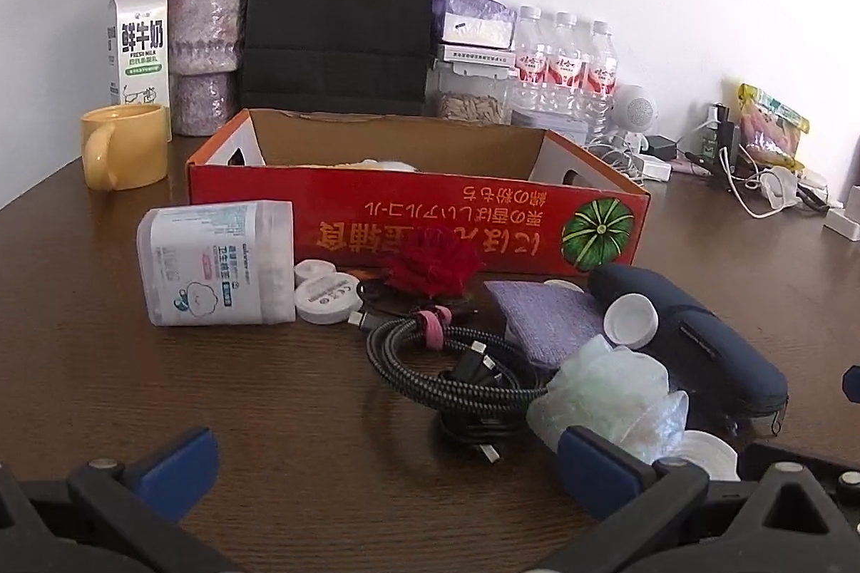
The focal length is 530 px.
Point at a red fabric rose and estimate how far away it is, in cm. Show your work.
Position in the image: (439, 266)
Endpoints: (399, 244), (467, 287)
Span in pixels = sqrt((467 - 399)^2 + (287 - 244)^2) = 80 px
Actual span: about 4.8 cm
Depth = focal length * actual span / span in pixels = 530 * 4.8 / 80 = 31.8 cm
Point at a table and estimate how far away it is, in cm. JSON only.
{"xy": [36, 338], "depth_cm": 26.3}
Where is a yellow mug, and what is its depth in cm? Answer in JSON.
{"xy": [125, 145], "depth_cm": 46.5}
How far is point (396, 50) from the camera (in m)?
0.66
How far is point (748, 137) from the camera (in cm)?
80.7
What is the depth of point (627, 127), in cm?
79.2
